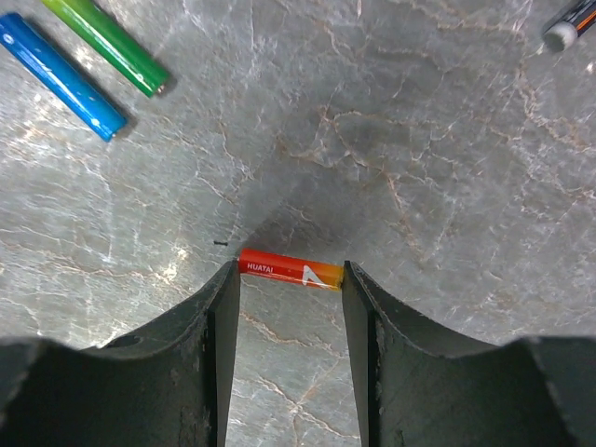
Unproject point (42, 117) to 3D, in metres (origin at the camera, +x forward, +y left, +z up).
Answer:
(0.123, 0.087, 0.036)

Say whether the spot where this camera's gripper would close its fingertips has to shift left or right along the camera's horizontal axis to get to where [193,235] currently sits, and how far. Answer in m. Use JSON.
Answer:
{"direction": "left", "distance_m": 0.039}

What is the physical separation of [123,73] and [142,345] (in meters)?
0.088

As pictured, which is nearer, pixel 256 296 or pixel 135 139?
pixel 135 139

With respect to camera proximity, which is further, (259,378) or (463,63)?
(259,378)

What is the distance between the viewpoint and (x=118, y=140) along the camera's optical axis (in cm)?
13.0

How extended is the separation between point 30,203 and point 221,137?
75 millimetres

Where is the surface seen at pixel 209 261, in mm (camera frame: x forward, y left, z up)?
(153, 37, -16)

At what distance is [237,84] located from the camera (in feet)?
0.422

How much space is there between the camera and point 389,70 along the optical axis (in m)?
0.135

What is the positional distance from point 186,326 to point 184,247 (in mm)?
70

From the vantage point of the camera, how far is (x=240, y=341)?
17.0cm

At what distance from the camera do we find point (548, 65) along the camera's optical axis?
143mm

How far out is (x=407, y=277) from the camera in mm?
171

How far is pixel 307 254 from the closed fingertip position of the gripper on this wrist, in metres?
0.013

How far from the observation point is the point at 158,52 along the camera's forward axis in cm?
12.1

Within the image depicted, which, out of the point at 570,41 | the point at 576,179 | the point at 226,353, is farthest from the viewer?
the point at 576,179

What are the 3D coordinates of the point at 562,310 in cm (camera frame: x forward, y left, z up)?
(19.5, -14.4, -4.7)

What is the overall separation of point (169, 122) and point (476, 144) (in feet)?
0.402

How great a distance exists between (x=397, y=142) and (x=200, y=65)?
0.260ft

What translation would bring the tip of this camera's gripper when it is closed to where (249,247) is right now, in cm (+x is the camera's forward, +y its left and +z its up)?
(0.4, 1.8, 0.9)

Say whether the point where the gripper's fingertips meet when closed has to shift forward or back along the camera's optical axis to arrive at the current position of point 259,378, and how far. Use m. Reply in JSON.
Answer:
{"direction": "forward", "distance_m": 0.031}

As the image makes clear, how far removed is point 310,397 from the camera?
0.624ft

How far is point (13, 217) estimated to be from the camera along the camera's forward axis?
5.27 inches

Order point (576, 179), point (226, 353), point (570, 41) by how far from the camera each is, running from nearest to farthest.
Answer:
point (226, 353), point (570, 41), point (576, 179)

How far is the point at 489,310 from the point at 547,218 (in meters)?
0.054

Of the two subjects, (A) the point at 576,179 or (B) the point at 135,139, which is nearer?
(B) the point at 135,139
